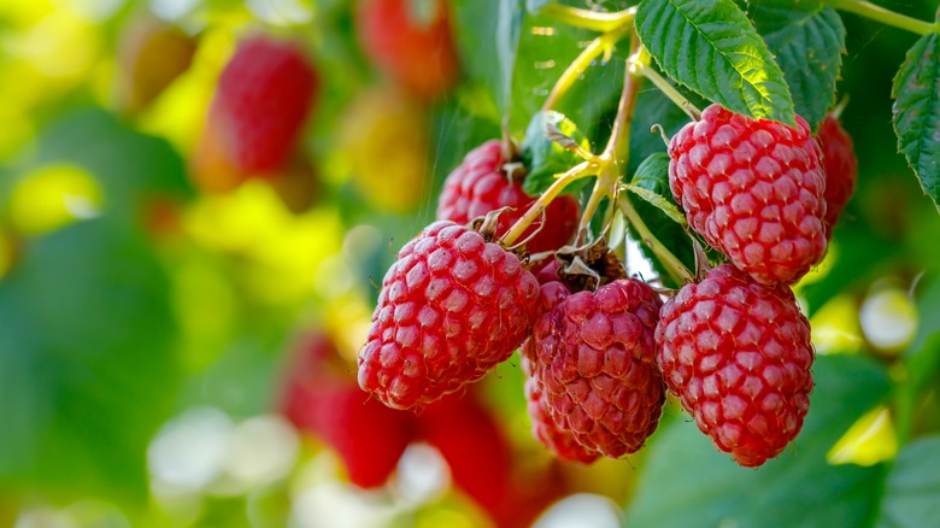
viewer distance to the cluster of raspberries at (627, 318): 22 cm
the raspberry at (738, 363) depth value: 22 cm
est. distance the fruit stalk at (612, 148) to the raspberry at (738, 363): 4 cm
